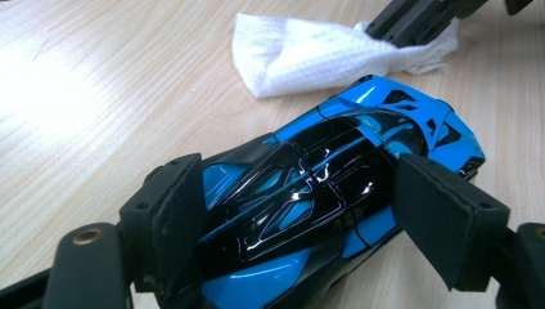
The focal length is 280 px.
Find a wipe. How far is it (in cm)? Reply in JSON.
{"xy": [296, 54], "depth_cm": 15.1}
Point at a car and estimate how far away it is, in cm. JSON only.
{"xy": [300, 186], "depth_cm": 8.4}
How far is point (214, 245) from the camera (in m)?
0.08
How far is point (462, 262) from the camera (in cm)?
6.1
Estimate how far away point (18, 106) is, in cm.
16.7
